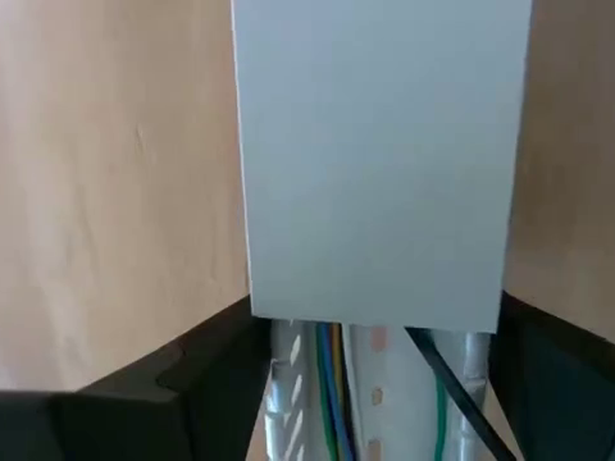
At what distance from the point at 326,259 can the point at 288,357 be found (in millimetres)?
27

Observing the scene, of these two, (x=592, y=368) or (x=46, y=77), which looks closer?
(x=592, y=368)

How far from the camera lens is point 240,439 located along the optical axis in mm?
81

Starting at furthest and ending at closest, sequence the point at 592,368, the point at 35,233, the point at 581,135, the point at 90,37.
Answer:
1. the point at 35,233
2. the point at 90,37
3. the point at 581,135
4. the point at 592,368

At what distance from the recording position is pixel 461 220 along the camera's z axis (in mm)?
73

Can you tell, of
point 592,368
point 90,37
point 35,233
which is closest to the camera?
point 592,368

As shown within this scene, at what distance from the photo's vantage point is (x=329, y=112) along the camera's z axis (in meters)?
0.073

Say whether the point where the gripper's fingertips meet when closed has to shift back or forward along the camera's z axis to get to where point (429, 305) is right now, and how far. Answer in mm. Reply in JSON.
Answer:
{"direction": "back", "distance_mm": 31}

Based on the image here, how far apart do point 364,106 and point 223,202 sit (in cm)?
9.7

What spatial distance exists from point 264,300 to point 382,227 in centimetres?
2.8

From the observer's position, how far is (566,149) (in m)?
0.121

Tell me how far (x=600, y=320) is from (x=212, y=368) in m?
0.132

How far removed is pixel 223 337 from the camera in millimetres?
76

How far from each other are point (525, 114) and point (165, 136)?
0.123 meters

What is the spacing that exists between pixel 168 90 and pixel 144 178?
36mm

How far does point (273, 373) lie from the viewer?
93mm

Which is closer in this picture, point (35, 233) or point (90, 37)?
point (90, 37)

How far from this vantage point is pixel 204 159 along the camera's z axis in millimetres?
155

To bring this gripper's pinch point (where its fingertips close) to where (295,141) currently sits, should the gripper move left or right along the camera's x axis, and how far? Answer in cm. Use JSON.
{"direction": "left", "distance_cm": 2.0}

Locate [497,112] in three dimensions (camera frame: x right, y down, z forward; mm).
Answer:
(32, -20, 67)

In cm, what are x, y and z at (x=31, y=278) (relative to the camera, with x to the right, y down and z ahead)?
(-12.6, 2.2, 19.7)

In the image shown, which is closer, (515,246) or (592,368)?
(592,368)

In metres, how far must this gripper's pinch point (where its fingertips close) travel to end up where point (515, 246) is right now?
0.060

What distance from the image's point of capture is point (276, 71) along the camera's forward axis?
0.073 meters

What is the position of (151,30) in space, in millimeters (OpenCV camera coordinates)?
(-53, -69, 146)

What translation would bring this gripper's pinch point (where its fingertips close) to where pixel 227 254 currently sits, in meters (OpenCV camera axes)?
(-0.048, -0.011, 0.056)

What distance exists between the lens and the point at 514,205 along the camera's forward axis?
130 millimetres
